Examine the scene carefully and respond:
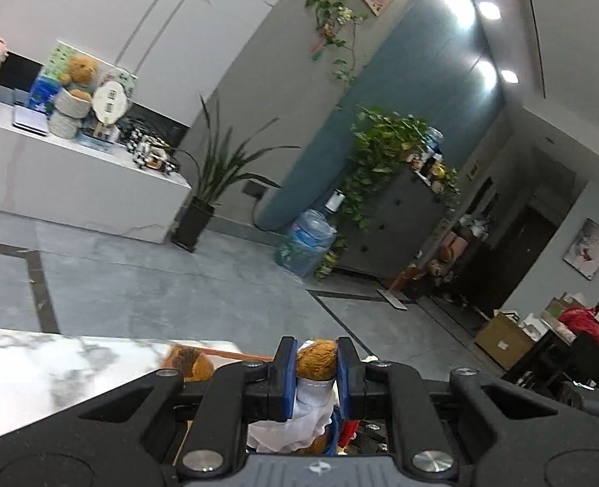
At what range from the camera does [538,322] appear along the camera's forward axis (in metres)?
3.51

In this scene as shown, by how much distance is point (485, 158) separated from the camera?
407.2cm

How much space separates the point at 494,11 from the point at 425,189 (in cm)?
155.2

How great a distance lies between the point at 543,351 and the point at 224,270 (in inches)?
83.81

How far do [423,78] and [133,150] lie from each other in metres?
2.05

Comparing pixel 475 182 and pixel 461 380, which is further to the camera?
pixel 475 182

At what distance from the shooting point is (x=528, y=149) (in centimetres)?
427.8

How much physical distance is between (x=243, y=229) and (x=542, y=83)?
3152 mm

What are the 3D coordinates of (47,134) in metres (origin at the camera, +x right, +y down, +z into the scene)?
(-0.891, -0.386, 1.134)

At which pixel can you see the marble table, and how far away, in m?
(29, 376), 0.340 m

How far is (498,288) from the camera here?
4.92 metres

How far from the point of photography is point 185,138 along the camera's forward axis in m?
1.77

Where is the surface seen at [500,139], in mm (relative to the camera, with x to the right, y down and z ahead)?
(2377, -1255, 4112)

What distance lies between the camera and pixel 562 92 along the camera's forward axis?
2.92 meters

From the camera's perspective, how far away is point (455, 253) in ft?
15.85

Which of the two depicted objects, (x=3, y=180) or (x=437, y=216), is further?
(x=437, y=216)

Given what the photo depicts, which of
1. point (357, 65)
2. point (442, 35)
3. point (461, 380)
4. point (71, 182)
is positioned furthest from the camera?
point (442, 35)

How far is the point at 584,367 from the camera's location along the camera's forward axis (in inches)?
72.53
